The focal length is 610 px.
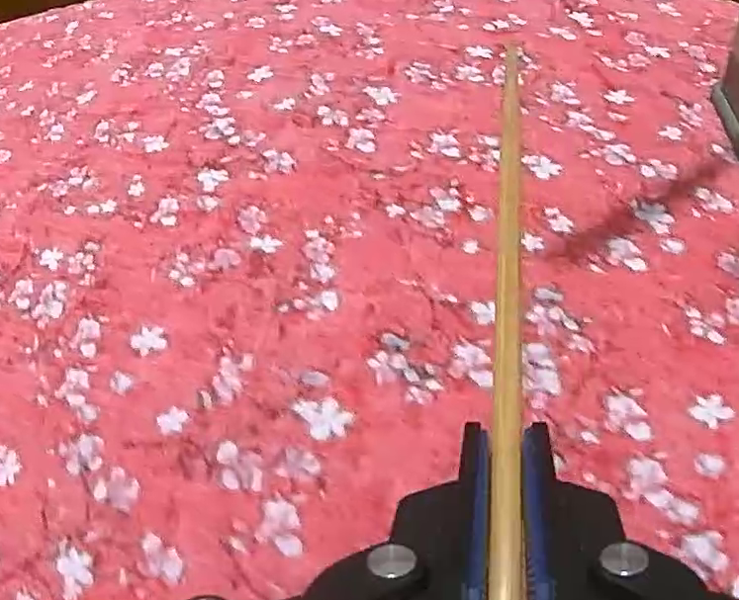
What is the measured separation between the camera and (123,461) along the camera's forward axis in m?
0.14

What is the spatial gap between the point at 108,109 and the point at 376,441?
19.7 centimetres

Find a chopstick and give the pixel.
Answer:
(508,284)

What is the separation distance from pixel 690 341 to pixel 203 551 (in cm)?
12.8

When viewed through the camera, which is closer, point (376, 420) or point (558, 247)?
point (376, 420)

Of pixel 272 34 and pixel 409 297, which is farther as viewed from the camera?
pixel 272 34

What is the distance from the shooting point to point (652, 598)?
0.07m

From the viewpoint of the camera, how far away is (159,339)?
16.0 cm

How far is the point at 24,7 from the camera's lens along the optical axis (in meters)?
1.34

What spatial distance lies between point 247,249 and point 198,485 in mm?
72

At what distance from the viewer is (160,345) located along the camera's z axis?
0.16m

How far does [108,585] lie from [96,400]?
5.0 centimetres

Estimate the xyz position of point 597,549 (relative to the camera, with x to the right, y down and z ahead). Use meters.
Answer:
(0.031, 0.036, 0.078)

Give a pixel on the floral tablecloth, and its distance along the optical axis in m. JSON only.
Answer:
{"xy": [112, 294], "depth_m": 0.173}

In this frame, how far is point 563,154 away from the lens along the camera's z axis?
0.19 metres

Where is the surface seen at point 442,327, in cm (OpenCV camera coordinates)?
(1.8, 0.7, 15.2)

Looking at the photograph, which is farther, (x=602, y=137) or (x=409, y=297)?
(x=602, y=137)

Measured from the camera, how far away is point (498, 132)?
0.20 meters

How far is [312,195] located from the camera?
189mm
